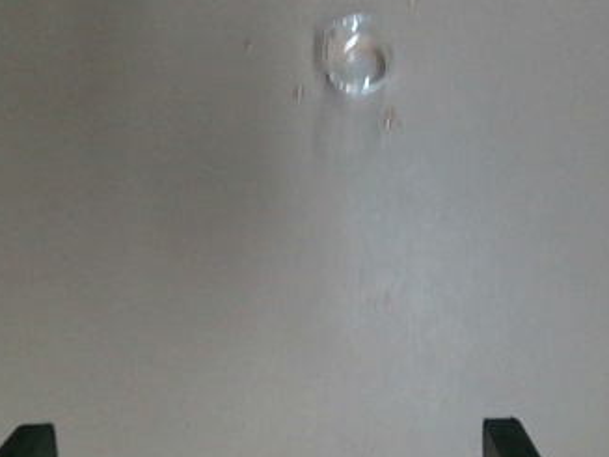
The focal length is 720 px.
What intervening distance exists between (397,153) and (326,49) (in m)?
0.094

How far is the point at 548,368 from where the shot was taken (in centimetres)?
54.1

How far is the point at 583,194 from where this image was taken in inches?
20.85

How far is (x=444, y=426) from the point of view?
547 millimetres

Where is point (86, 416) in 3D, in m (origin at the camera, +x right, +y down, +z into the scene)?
(-0.163, 0.140, 0.557)

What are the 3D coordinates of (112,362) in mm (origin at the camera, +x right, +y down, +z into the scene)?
(-143, 99, 553)

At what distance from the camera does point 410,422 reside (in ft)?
1.799

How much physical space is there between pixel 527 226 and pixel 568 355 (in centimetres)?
10.0

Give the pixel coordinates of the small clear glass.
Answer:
(354,56)

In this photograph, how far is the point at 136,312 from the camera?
549mm

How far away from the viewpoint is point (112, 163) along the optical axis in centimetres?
54.2

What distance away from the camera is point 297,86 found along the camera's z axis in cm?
53.2

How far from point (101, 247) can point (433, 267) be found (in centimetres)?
24.8

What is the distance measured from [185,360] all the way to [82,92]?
0.708ft

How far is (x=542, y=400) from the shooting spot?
0.543 m
